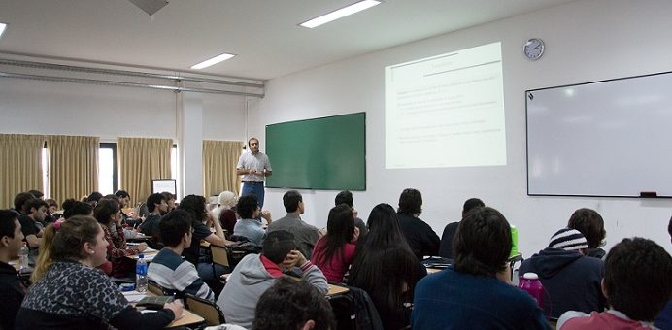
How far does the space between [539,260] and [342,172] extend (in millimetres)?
6207

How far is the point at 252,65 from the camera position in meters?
9.33

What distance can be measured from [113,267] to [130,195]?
18.1ft

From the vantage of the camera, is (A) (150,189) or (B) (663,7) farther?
(A) (150,189)

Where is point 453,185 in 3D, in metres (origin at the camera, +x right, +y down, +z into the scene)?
(1.66, 0.30, 7.15)

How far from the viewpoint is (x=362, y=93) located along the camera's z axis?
8508 millimetres

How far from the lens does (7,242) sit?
2.78 metres

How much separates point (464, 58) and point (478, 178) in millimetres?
1651

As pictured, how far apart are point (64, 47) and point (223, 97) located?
3.44 m

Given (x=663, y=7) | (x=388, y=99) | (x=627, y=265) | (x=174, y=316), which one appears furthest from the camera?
(x=388, y=99)

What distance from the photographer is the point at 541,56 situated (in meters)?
6.13

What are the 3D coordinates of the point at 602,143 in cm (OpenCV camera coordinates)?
(296, -24, 559)

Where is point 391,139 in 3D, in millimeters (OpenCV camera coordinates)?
(889, -410, 8023)

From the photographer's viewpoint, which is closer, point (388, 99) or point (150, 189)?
point (388, 99)

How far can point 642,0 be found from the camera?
5.32 meters

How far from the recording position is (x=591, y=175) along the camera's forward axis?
18.7 feet

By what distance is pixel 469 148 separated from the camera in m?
6.92

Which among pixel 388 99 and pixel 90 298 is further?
pixel 388 99

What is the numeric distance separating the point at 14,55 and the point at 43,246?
736cm

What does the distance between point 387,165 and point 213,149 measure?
4.17 meters

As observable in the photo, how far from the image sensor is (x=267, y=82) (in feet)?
35.4

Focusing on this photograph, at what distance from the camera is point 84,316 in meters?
2.13

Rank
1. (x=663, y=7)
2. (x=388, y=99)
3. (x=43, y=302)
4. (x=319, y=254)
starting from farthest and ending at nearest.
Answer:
1. (x=388, y=99)
2. (x=663, y=7)
3. (x=319, y=254)
4. (x=43, y=302)
